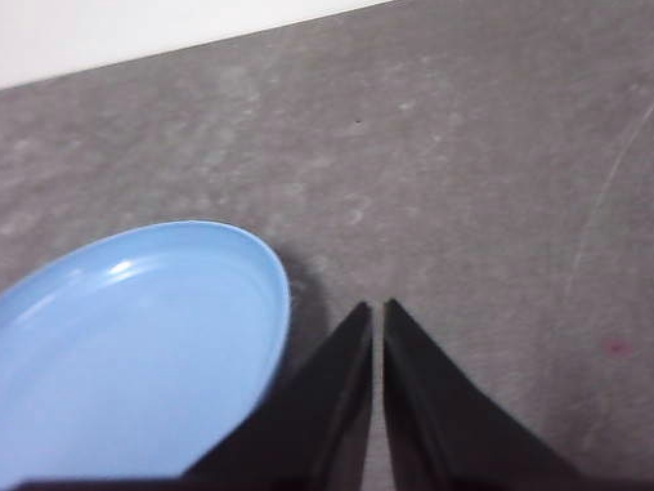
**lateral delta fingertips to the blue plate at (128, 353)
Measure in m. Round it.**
Left by 0.13 meters.

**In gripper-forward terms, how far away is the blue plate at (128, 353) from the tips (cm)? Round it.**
Approx. 14 centimeters.

